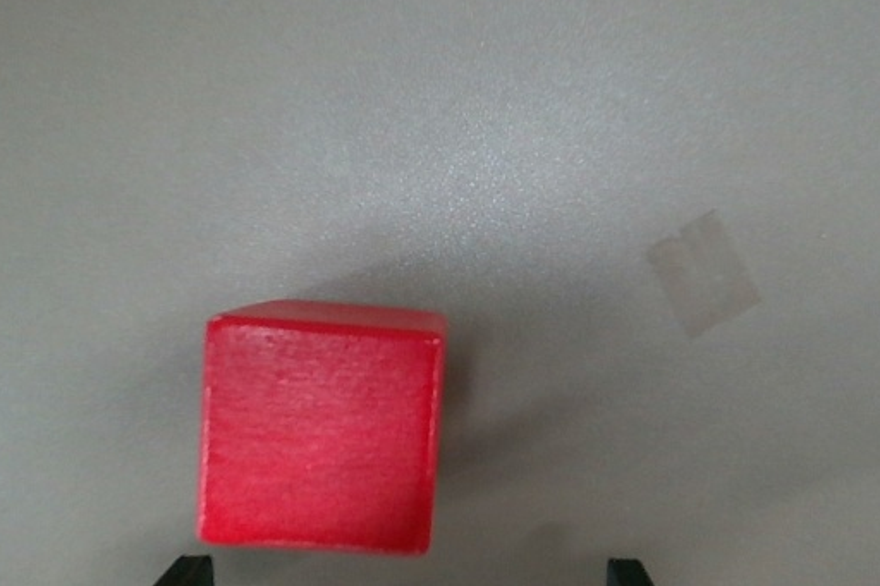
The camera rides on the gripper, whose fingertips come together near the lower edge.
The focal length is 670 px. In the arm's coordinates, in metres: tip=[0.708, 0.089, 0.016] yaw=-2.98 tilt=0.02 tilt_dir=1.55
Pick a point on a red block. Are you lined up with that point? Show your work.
Red block: pixel (323, 427)
Spot straight below the gripper: (418, 530)
Error right in the image ≈ -0.015 m
Error up in the image ≈ 0.043 m
Image right, in the arm's axes = (cos(yaw), sin(yaw)) = (cos(-2.98), sin(-2.98)) = (-0.987, -0.161)
Image up, in the arm's axes = (-sin(yaw), cos(yaw)) = (0.161, -0.987)
Move = error right · image right + error up · image up = -0.015 · (-0.987, -0.161) + 0.043 · (0.161, -0.987) = (0.022, -0.040) m
Target = tip + move = (0.708, 0.089) + (0.022, -0.040) = (0.730, 0.049) m
Length of the move = √(0.022² + (-0.040)²) = 0.046 m
Lined up (within 0.02 m)? 0.046 ≥ 0.02, so no
